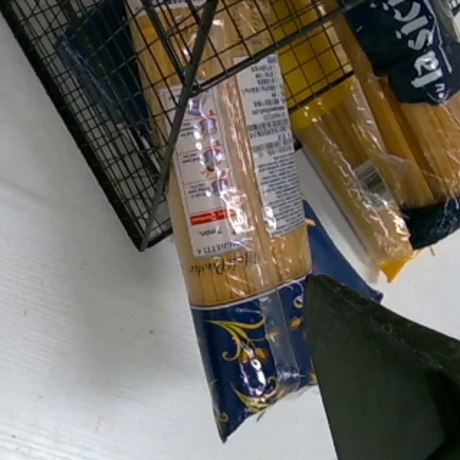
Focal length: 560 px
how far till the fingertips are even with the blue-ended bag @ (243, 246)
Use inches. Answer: 3.0 inches
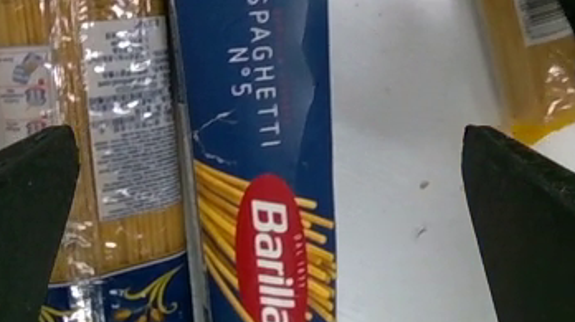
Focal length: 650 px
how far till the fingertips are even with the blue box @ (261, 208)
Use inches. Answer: 2.0 inches
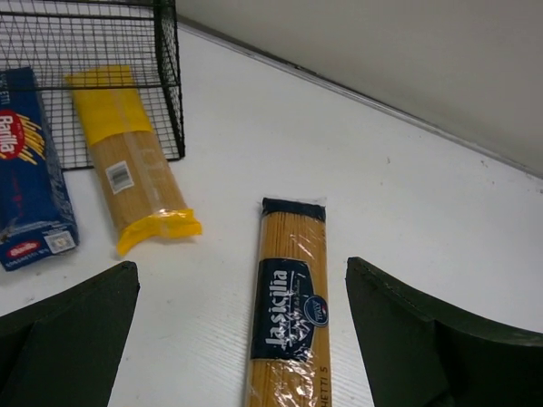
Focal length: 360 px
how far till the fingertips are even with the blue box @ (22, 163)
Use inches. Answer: 7.7 inches
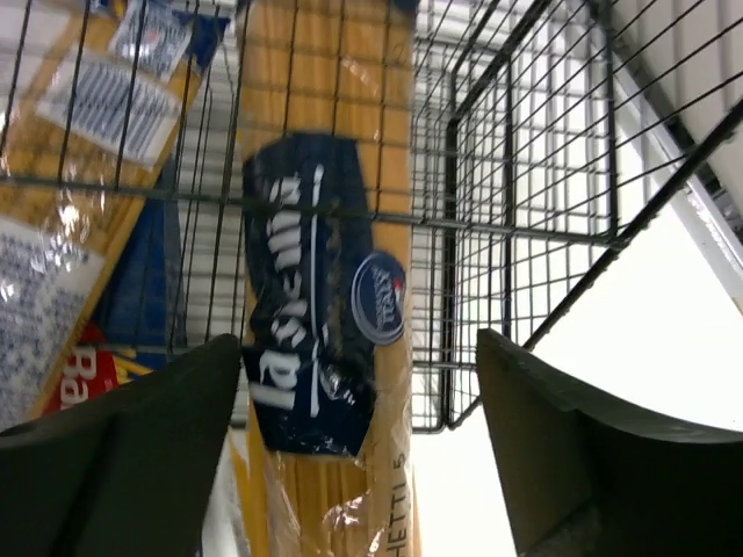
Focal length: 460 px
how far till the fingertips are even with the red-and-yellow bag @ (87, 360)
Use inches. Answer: 0.8 inches
